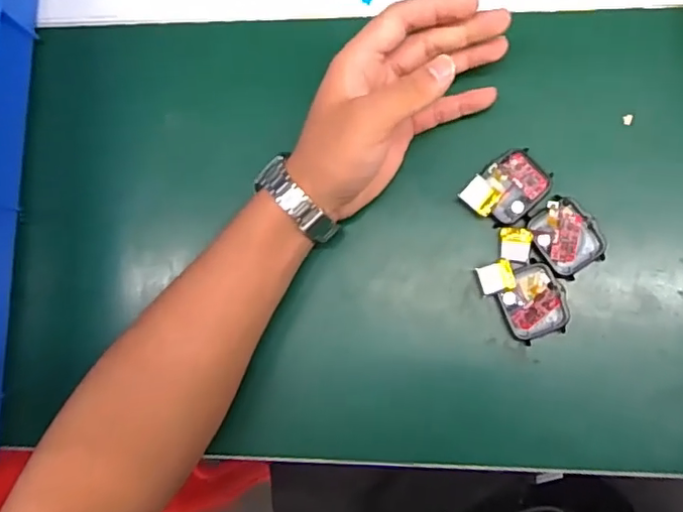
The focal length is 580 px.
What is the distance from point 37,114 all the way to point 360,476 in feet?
1.325

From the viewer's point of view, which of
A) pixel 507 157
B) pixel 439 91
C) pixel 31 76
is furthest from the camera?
pixel 31 76

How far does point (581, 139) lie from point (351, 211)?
16.0 cm

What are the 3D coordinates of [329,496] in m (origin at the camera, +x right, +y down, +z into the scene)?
(-0.011, 0.233, 0.562)

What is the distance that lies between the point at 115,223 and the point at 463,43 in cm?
27.3

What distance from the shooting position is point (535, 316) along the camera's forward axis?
34.9 cm

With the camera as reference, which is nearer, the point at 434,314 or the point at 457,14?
the point at 457,14

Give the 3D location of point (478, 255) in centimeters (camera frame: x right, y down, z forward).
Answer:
(8.8, 0.0, 36.7)

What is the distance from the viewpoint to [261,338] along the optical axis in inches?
14.57

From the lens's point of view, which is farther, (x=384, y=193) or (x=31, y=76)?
(x=31, y=76)

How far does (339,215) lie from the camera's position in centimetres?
35.8

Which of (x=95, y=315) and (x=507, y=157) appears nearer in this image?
(x=507, y=157)

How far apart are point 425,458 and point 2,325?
0.958 feet

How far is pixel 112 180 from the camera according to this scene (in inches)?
16.60

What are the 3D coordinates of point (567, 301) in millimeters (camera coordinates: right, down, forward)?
(140, 29, 352)

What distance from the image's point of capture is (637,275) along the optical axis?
351 mm

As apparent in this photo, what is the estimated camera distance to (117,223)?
0.432 meters

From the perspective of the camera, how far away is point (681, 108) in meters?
0.352

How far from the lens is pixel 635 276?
0.351 metres

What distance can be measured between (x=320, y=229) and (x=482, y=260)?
10.6 cm

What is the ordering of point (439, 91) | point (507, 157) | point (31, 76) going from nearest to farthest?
point (439, 91)
point (507, 157)
point (31, 76)

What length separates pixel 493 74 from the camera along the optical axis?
0.377 meters

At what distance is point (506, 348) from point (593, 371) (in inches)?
2.13
